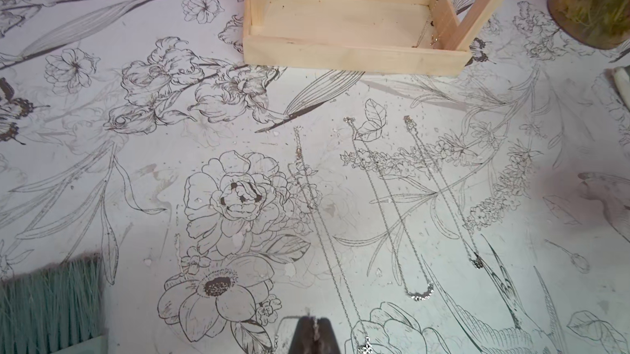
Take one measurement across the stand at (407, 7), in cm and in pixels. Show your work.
Actual size ≈ 30.5 cm
Edge pixels: (244, 7), (497, 7)
Apparent size = 497 − 244 = 253 px
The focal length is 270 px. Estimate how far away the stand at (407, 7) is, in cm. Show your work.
Distance = focal length × actual size / apparent size = 270 × 30.5 / 253 = 32.5 cm
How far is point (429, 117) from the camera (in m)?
0.364
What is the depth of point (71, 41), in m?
0.328
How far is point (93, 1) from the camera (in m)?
0.358
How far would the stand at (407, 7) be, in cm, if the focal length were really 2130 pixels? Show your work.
Distance = focal length × actual size / apparent size = 2130 × 30.5 / 253 = 256.8 cm
